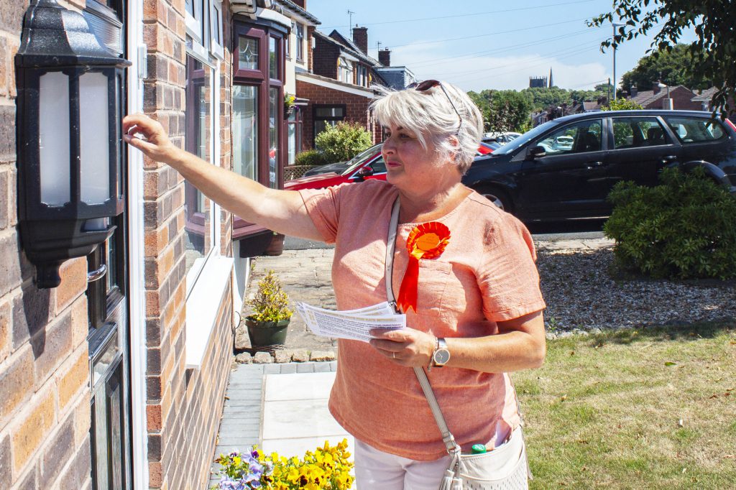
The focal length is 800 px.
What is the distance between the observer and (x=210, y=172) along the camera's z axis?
2277 mm

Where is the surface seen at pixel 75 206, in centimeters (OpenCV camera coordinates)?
(-43, -6, 118)

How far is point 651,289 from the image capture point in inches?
337

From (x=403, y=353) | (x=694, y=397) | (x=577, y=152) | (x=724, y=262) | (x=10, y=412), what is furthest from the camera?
(x=577, y=152)

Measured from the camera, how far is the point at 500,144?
62.4ft

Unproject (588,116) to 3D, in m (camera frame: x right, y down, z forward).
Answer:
(3.13, -1.83, 11.30)

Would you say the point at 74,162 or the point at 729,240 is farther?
the point at 729,240

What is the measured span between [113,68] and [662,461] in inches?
168

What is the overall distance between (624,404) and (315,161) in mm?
23153

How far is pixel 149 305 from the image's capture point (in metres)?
2.53

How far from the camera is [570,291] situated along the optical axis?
8828 millimetres

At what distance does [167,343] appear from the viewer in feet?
8.97

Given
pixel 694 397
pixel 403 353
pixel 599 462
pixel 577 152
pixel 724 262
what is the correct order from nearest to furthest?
1. pixel 403 353
2. pixel 599 462
3. pixel 694 397
4. pixel 724 262
5. pixel 577 152

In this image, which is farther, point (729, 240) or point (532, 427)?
point (729, 240)

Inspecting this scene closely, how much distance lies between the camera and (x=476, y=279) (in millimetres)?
2316

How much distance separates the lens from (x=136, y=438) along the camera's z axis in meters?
2.49

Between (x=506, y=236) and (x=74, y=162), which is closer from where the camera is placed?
(x=74, y=162)

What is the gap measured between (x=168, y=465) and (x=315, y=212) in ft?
3.34

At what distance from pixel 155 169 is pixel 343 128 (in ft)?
85.0

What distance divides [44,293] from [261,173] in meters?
7.27

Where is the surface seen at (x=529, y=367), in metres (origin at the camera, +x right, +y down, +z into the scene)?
(0.49, 0.37, 2.39)

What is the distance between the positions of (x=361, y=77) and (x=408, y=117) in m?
46.7

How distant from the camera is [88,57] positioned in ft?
3.81
